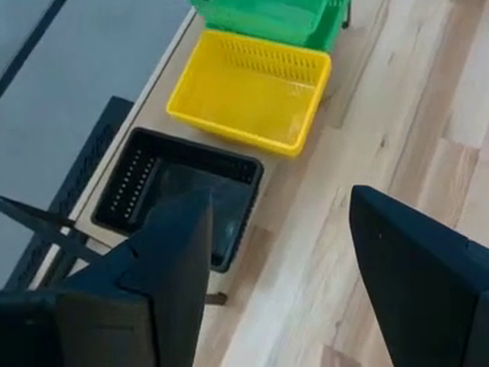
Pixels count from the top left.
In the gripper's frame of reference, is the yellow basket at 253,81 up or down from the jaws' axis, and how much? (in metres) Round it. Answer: Move the gripper 0.07 m down.
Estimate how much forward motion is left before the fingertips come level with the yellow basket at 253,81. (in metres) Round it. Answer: Around 0.44 m to go.
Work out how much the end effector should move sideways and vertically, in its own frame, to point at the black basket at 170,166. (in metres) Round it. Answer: You'd move 0.09 m left and 0.16 m down.
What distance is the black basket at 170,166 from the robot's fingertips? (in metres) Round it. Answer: roughly 0.41 m
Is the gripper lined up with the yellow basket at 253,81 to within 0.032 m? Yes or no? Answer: No
